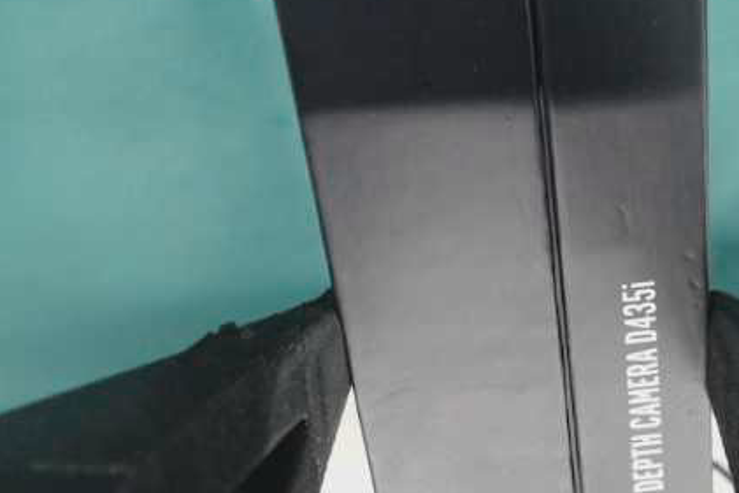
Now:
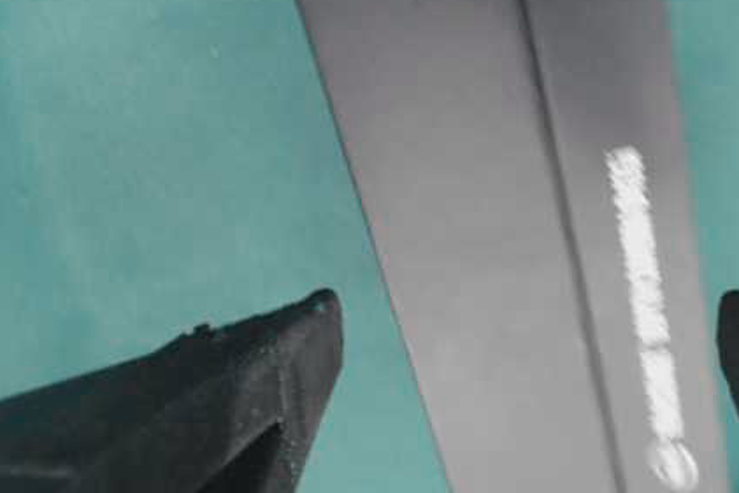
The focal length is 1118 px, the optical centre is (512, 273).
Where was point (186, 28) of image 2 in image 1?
out of view
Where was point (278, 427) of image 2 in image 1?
on the gripper
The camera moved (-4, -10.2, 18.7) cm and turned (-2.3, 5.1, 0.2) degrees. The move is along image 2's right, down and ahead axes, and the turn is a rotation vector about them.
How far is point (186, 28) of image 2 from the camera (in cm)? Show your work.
Match in image 1: out of view, so can't triangulate
Depth by eye ≈ 24.4 cm
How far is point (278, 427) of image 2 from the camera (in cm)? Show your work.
Match in image 1: it moves with the camera, so can't triangulate
Depth by eye ≈ 14.3 cm
